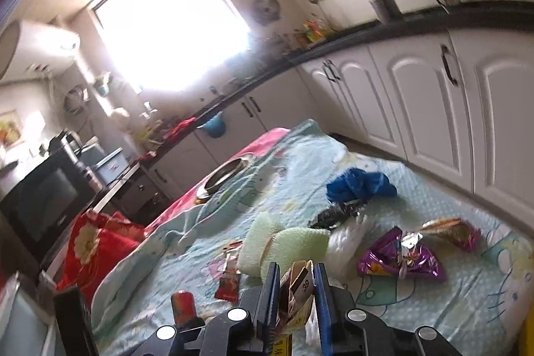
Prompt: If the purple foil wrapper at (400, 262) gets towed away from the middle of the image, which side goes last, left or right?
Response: left

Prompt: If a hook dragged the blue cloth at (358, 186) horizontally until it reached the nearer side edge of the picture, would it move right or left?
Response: right

